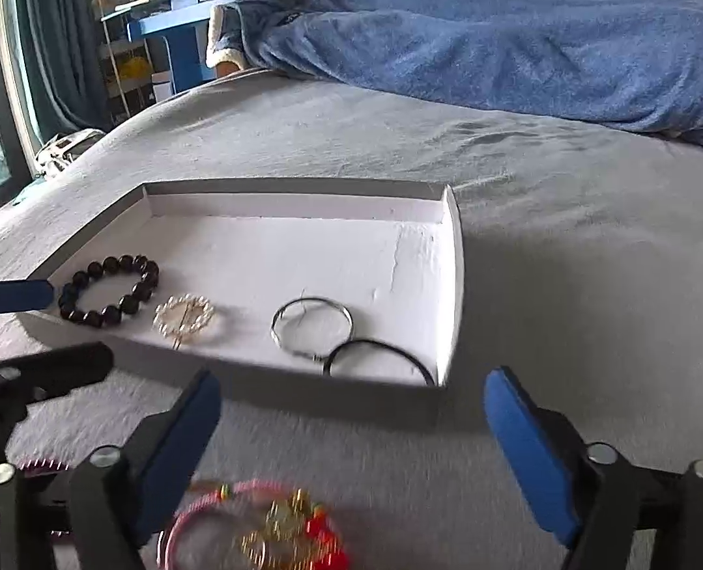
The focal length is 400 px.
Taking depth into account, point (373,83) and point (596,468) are 88.7 cm apart.
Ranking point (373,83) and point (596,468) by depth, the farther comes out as point (373,83).
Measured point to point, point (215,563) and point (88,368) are 9.3 cm apart.
